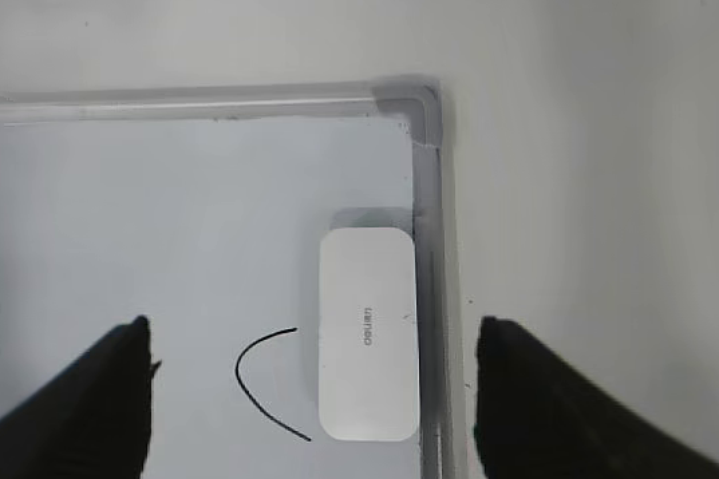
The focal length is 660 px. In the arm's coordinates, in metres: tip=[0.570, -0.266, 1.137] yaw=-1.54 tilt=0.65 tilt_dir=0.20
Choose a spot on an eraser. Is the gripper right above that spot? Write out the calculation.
Eraser: at (367, 333)
Spot straight below the gripper: (360, 368)
Offset right in the image ≈ 0.005 m
Offset up in the image ≈ 0.021 m
Image right, in the arm's axes = (cos(yaw), sin(yaw)) = (cos(-1.54), sin(-1.54)) = (0.031, -1.000)
Image up, in the arm's axes = (-sin(yaw), cos(yaw)) = (1.000, 0.031)
Move = offset right × image right + offset up × image up = 0.005 × (0.031, -1.000) + 0.021 × (1.000, 0.031) = (0.021, -0.004) m
New position = tip + move = (0.570, -0.266) + (0.021, -0.004) = (0.591, -0.270) m
Distance to move = √(0.021² + (-0.004)²) = 0.021 m
Lined up (within 0.02 m)? 0.021 ≥ 0.02, so no
